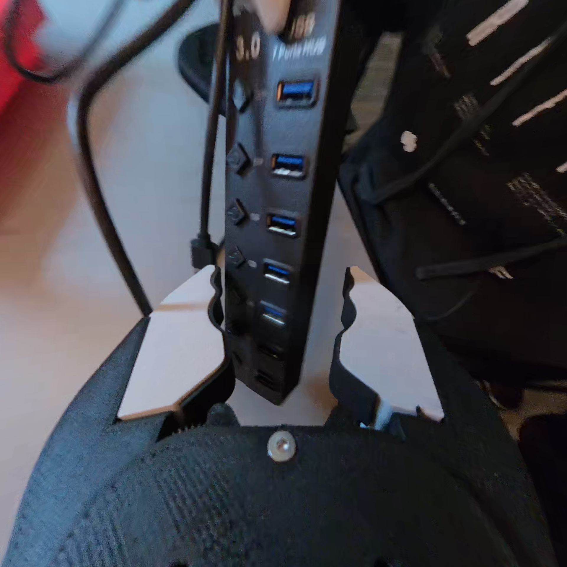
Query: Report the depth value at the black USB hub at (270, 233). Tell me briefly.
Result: Looks like 101 mm.
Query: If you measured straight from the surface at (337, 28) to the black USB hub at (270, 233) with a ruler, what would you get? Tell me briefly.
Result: About 65 mm apart.
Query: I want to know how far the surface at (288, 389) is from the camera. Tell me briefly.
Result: Around 128 mm.
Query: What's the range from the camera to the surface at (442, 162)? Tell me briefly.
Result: 215 mm.
